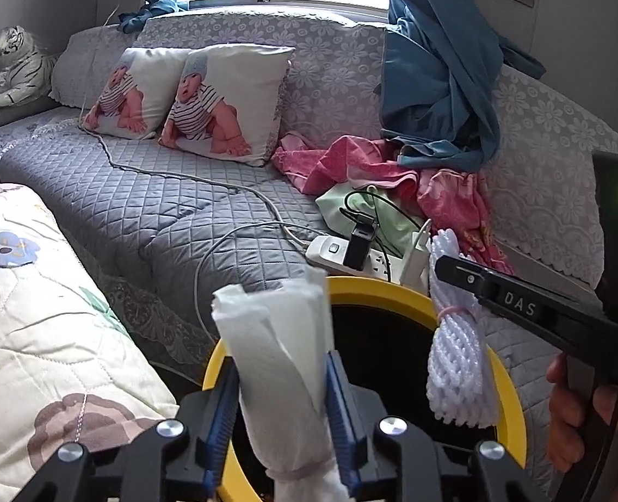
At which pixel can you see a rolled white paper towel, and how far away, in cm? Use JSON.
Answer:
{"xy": [279, 348], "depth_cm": 10.8}

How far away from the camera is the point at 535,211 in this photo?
751 mm

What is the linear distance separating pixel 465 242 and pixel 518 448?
0.437 m

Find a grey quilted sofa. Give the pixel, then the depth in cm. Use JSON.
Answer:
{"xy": [171, 196], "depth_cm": 64.7}

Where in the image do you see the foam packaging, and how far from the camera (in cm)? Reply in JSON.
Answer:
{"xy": [462, 364], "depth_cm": 18.4}

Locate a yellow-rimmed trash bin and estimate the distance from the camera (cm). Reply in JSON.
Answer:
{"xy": [511, 419], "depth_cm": 23.1}

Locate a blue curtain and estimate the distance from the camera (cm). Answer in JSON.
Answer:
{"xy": [437, 76], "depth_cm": 71.5}

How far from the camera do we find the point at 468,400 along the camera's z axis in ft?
0.555

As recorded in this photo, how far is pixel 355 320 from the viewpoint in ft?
1.091

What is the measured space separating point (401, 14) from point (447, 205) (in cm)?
81.0

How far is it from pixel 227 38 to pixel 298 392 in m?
1.263

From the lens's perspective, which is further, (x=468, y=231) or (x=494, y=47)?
(x=494, y=47)

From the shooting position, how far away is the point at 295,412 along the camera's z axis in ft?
0.345

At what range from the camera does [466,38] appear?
0.648 metres

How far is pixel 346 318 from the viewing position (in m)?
0.330

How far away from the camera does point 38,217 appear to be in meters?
0.333

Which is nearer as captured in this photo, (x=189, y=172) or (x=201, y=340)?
(x=201, y=340)

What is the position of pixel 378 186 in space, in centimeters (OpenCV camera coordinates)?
(13.1, -12.1, 61.1)

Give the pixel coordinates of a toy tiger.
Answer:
(7, 70)

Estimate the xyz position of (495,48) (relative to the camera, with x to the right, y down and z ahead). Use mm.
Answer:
(505, -550, 669)

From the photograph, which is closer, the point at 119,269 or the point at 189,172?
the point at 119,269

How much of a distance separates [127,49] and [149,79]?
39.6cm

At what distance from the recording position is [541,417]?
1.100 ft
